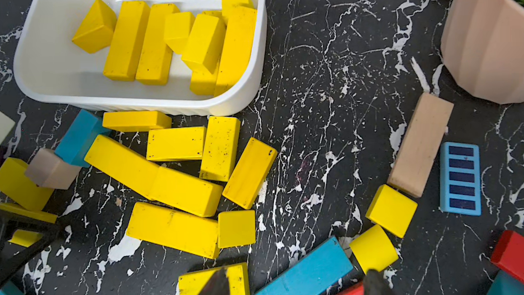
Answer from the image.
If the box drawn around the yellow block at pixel column 133, row 17 is expanded until it covers the yellow cube at pixel column 391, row 210 too, which vertical edge of the box stays where it was, the right or left one?
[A] right
[B] left
[B]
Once the image is turned upside down by a half-turn rotation, is the yellow block at pixel column 133, row 17 on the right or left of the yellow cube at pixel column 391, row 210?
[A] left
[B] right
[B]
